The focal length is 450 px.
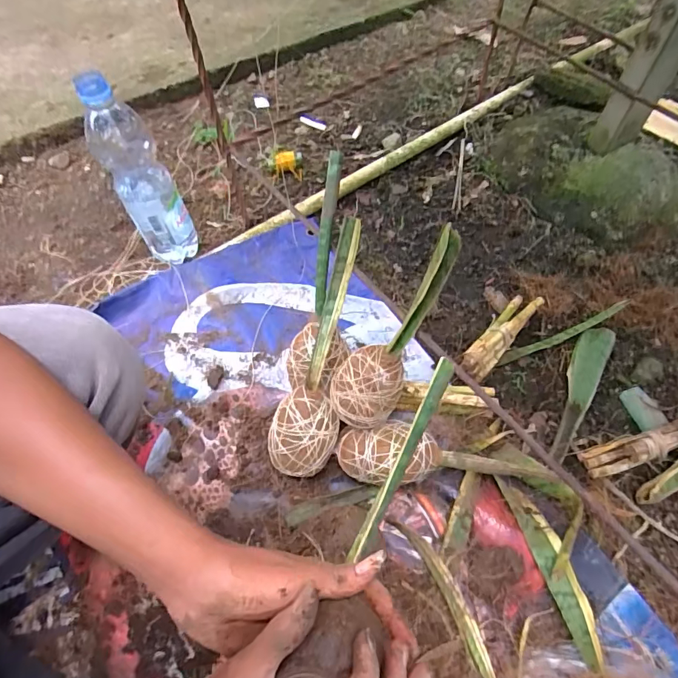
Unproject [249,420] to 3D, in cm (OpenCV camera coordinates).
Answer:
(-10.2, 9.6, 52.4)

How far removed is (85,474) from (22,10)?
117.1 centimetres

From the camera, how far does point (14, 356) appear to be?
0.290 meters

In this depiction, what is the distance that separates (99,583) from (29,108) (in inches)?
30.44

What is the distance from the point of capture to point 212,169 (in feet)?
2.476

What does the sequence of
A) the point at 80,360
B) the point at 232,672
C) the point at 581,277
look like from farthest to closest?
the point at 581,277 → the point at 80,360 → the point at 232,672

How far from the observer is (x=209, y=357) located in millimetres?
569

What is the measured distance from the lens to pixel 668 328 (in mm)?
571

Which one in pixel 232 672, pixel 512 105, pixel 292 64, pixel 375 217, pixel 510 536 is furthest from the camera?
pixel 292 64

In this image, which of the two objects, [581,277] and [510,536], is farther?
[581,277]

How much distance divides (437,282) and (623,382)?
0.317 metres

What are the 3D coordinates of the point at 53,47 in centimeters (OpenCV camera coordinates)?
(-53.6, -54.7, 90.5)

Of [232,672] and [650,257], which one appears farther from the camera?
[650,257]

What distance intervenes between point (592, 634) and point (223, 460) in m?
0.394

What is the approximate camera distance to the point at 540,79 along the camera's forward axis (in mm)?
836

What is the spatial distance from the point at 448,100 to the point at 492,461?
0.692 metres

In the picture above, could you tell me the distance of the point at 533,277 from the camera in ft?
2.015

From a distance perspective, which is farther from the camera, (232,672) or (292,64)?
(292,64)

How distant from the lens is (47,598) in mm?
432

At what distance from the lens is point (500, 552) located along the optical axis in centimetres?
42.4

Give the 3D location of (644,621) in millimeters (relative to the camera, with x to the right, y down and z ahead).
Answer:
(286, 265, 395)

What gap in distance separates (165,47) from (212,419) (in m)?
0.778

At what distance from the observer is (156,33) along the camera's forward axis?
0.954 meters
